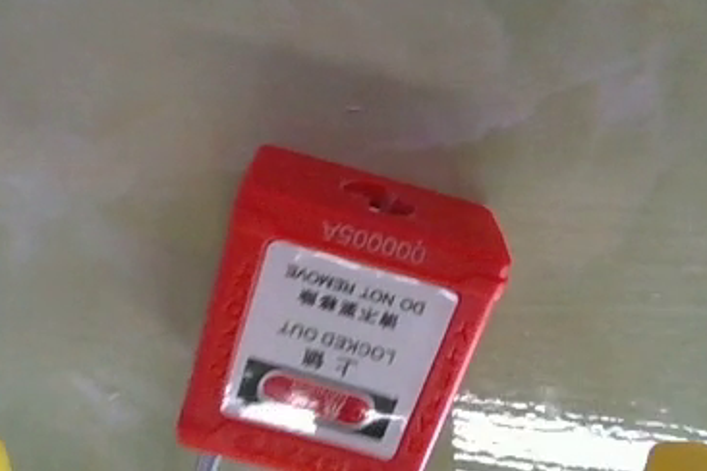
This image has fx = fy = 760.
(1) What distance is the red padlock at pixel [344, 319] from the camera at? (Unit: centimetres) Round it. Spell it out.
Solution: Eleven centimetres
